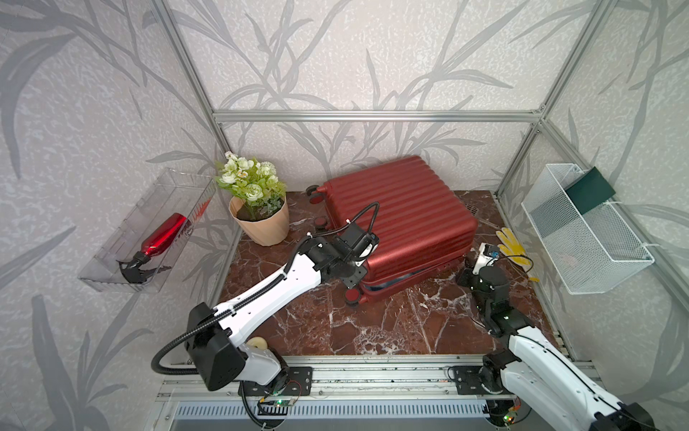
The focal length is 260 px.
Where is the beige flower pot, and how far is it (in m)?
(265, 223), 0.912 m
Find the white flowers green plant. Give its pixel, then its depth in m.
(263, 192), 0.870 m
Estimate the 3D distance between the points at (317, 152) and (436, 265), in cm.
65.6
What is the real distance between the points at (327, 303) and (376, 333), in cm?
19.0
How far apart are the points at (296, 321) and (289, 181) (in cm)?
62.3
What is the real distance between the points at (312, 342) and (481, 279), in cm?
53.7
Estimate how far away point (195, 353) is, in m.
0.44
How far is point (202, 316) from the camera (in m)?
0.42
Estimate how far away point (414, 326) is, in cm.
85.2
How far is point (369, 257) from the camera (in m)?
0.74
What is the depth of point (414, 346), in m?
0.81
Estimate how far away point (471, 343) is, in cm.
82.3
